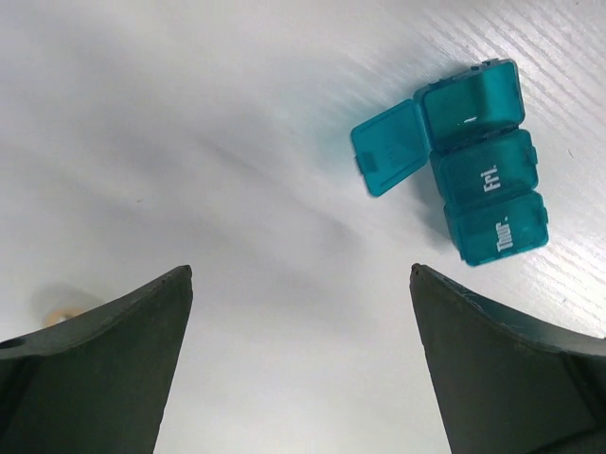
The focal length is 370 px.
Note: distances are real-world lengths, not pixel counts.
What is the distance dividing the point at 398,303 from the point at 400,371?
52 millimetres

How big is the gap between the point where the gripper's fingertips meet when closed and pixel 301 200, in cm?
5.4

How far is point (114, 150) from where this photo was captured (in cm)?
18.6

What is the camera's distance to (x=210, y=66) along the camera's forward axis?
16.9 centimetres

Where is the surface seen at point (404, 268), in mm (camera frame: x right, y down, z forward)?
(55, 21, 206)

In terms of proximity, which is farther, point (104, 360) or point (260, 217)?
point (260, 217)

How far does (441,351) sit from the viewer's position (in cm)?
11.5

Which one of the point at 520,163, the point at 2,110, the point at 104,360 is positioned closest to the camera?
the point at 104,360

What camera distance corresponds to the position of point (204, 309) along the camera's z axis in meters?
0.221

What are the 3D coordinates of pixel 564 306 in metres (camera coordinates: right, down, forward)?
(0.151, 0.045, 0.213)

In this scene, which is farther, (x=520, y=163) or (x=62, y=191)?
(x=62, y=191)

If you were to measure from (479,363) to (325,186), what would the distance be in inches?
4.65

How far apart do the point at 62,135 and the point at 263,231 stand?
0.112 meters

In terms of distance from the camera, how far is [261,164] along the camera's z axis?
186 mm

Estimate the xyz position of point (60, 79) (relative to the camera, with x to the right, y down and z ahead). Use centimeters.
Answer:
(-11.7, -7.1, 17.4)

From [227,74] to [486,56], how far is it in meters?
0.117

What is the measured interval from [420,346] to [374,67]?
16.3cm

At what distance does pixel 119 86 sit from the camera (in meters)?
0.174

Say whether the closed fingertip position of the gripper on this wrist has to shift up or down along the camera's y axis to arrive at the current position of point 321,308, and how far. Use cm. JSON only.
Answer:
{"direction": "down", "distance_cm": 2.9}

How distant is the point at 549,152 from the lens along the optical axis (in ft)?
0.587

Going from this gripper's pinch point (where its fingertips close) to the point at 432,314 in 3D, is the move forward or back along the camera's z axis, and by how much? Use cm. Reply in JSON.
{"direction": "back", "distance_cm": 2.6}

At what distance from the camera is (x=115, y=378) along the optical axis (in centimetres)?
8.9

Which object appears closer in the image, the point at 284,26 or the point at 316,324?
the point at 284,26

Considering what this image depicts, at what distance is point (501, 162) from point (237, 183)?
124mm

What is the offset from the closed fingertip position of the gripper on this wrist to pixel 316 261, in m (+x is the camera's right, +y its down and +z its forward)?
(0.008, 0.000, 0.057)

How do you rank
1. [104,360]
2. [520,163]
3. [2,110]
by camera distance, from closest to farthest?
[104,360] → [520,163] → [2,110]

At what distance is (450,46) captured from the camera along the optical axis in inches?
6.40
